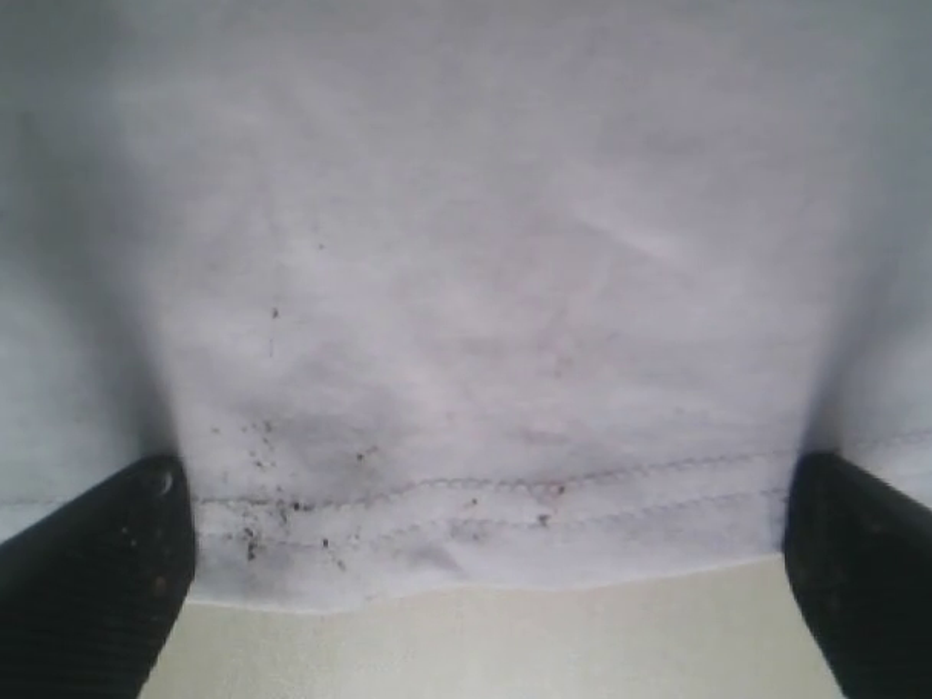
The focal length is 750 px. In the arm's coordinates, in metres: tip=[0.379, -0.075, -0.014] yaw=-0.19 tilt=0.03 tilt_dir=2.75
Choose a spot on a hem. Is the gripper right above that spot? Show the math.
Hem: at (491, 517)
Going straight down, the gripper lands at: (497, 513)
Error right in the picture ~ 0.000 m
Error up in the picture ~ 0.001 m
Picture right, in the arm's axes = (cos(yaw), sin(yaw)) = (cos(-0.19), sin(-0.19)) = (0.982, -0.189)
Picture up, in the arm's axes = (-sin(yaw), cos(yaw)) = (0.189, 0.982)
Move = error right * picture right + error up * picture up = 0.000 * (0.982, -0.189) + 0.001 * (0.189, 0.982) = (0.000, 0.001) m
New position = tip + move = (0.379, -0.075) + (0.000, 0.001) = (0.379, -0.074) m
Distance to move = sqrt(0.000**2 + 0.001**2) = 0.001 m
Lined up (within 0.02 m)? 0.001 < 0.02, so yes
